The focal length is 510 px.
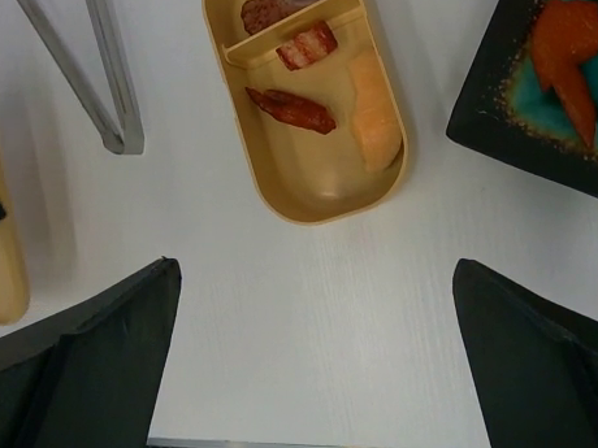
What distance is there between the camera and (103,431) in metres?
0.103

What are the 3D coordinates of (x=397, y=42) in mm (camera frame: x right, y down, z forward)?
(63, -117, 321)

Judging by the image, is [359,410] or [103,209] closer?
[359,410]

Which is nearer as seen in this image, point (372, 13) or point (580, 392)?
point (580, 392)

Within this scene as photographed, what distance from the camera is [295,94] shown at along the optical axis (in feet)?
1.138

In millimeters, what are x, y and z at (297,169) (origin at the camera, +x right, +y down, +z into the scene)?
(-1, -38, 353)

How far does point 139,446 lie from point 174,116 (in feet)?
1.011

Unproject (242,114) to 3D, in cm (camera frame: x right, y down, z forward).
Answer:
(-3.7, -7.1, 33.1)

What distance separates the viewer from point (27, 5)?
435mm

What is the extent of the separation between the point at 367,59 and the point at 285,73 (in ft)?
0.203

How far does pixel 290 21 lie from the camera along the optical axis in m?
0.313

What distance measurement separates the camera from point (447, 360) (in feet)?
1.083

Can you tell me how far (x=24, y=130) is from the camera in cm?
45.9

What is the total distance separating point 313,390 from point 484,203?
180 mm

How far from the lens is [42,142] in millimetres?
452

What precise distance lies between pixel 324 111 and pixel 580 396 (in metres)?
0.270

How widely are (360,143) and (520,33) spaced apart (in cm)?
11.2

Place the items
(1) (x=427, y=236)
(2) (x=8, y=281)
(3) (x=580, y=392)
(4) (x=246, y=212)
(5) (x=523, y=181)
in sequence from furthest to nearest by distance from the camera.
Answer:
1. (2) (x=8, y=281)
2. (4) (x=246, y=212)
3. (1) (x=427, y=236)
4. (5) (x=523, y=181)
5. (3) (x=580, y=392)

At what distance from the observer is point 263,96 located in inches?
13.41

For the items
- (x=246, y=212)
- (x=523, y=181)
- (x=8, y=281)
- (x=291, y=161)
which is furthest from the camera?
(x=8, y=281)

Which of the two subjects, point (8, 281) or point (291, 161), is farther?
point (8, 281)

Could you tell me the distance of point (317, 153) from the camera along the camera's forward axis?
1.137 feet

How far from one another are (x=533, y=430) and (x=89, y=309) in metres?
0.092
